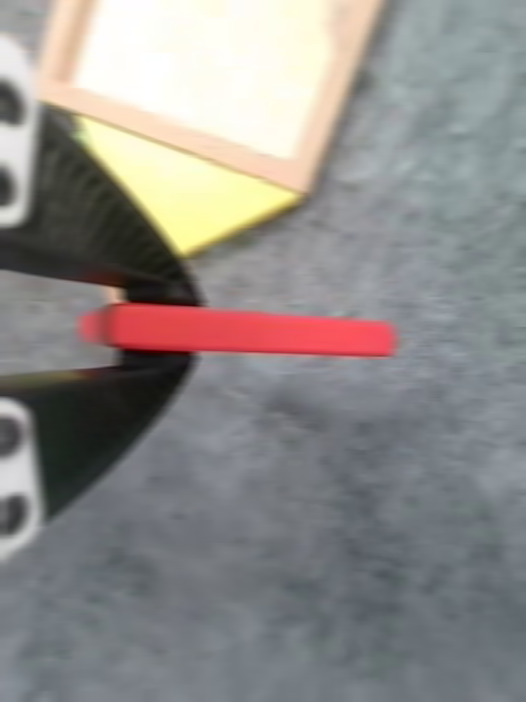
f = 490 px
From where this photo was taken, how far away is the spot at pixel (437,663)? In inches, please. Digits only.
7.4
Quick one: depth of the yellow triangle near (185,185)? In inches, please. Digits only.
7.5
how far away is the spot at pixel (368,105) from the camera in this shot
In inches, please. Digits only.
7.2
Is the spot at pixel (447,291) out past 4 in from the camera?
yes
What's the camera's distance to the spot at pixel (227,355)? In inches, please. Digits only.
7.8
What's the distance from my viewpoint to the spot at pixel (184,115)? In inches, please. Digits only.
7.6
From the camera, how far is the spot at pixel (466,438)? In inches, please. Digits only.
7.1
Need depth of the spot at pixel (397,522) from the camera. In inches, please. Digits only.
7.4
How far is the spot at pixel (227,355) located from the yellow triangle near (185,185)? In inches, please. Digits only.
2.6
